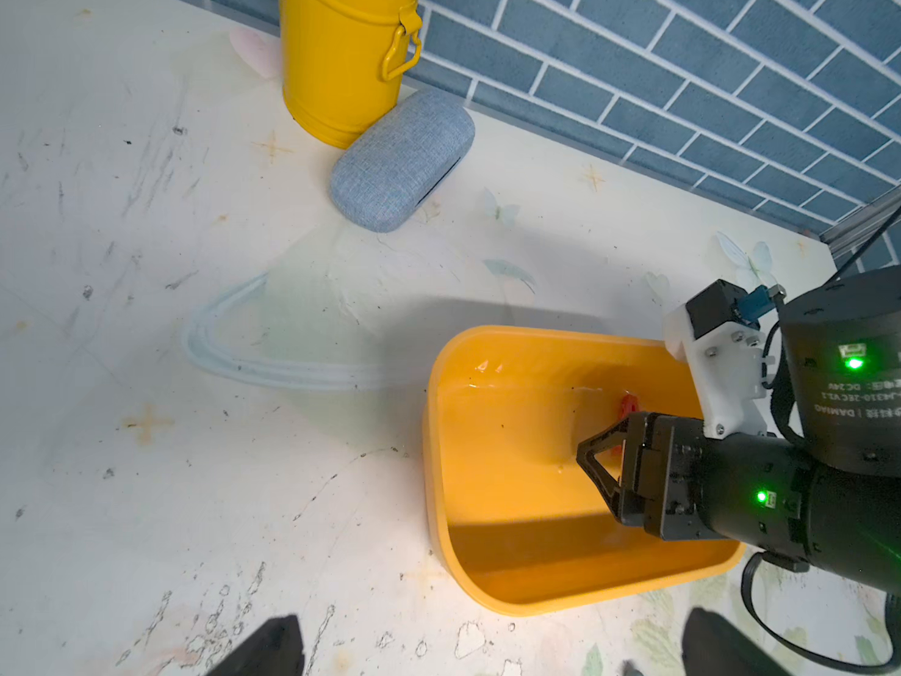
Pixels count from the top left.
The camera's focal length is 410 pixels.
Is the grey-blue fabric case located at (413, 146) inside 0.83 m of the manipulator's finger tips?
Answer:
yep
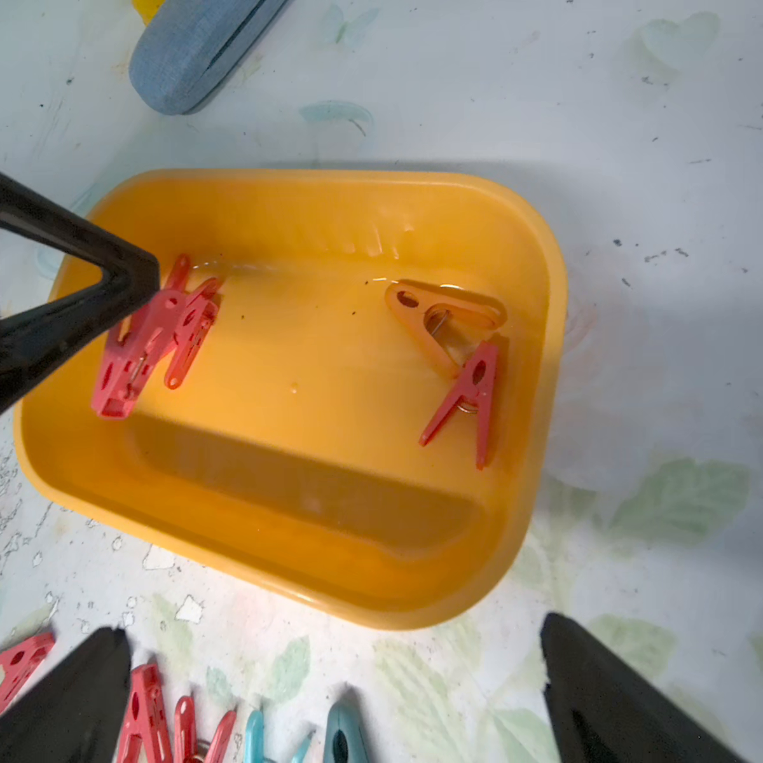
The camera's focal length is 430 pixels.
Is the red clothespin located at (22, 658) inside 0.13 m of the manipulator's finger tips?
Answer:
nope
